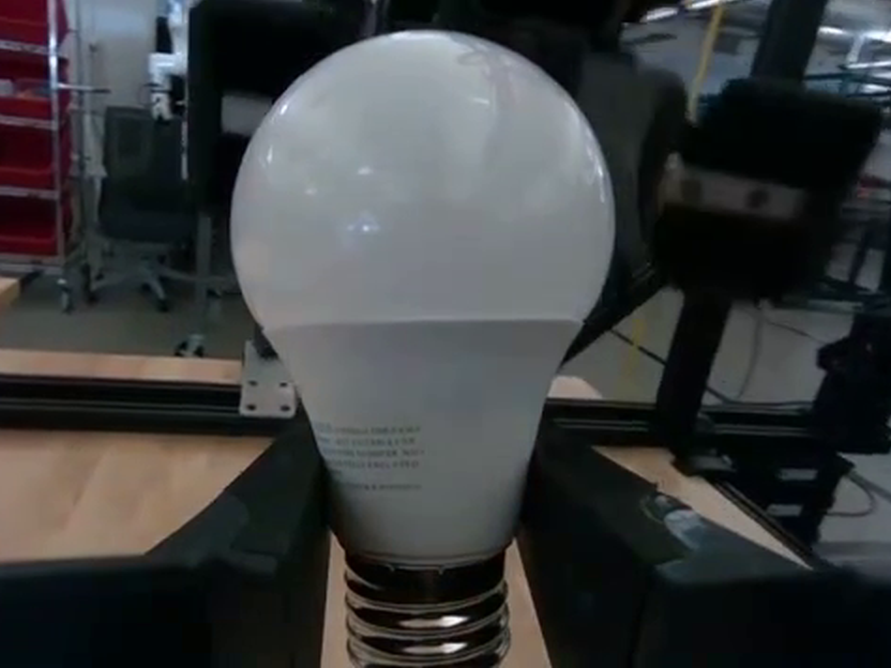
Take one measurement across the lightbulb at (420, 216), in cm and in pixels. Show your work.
True size ≈ 7.2 cm
Edges: (367, 40), (514, 527)
Size in the image = sqrt((514 - 367)^2 + (527 - 40)^2) = 509 px
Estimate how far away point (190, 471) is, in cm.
49.5
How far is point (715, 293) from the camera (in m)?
0.20
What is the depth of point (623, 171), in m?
0.16
